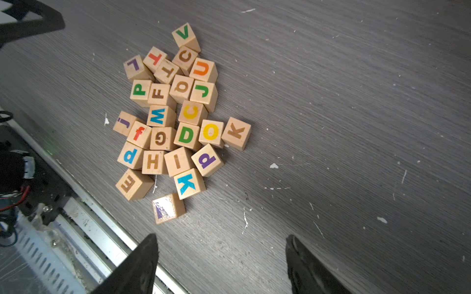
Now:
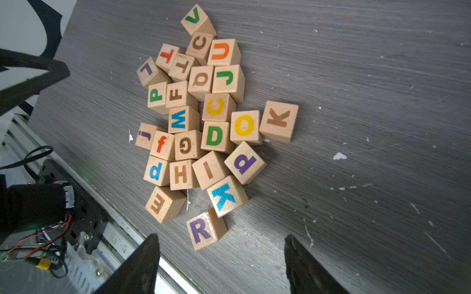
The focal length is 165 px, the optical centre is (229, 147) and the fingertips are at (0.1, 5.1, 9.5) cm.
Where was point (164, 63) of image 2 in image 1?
[151, 64]
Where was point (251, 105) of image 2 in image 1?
[219, 116]
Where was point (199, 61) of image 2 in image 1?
[182, 71]
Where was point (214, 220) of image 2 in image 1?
[176, 202]
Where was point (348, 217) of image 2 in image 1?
[272, 209]
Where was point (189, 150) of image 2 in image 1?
[163, 143]
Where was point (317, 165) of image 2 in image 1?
[259, 170]
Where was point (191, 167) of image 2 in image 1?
[163, 157]
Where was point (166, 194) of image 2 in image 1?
[137, 176]
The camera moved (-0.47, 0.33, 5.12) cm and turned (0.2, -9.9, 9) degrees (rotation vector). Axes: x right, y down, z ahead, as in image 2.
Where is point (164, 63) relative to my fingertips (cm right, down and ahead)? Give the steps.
In image 1: (151, 64)
Lens distortion: small, but non-square pixels can throw off triangulation
Depth by eye ~ 21.6 cm
Right of the camera ~ -8.5 cm
Down from the camera ~ -10.3 cm
Offset = (right, down, depth) - fingertips = (-8.5, -10.3, 21.6) - (0.1, 5.1, 9.5) = (-8.6, -15.4, 12.1) cm
Would closing now pinch that exact spot? no
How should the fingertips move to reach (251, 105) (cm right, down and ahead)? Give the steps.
In image 1: (219, 116)
Lens distortion: small
Without the rotation = (219, 116) rotated by (-0.2, 9.9, -9) degrees = (243, 116)
Shift in y = 116 - 105 = 11 px
Pixels from centre = 116 - 147 = -31 px
Depth = (focal length * move down - pixels from centre * move ahead) / shift = (165 * 0.33 - (-31) * 5.12) / 11 = (54.45 - (-158.72)) / 11 = 213.17 / 11 = 19.4 cm
Right of the camera ~ 2.6 cm
Down from the camera ~ -4.7 cm
Offset = (right, down, depth) - fingertips = (2.6, -4.7, 19.4) - (0.1, 5.1, 9.5) = (2.5, -9.8, 9.9) cm
Would closing now pinch that exact spot? no
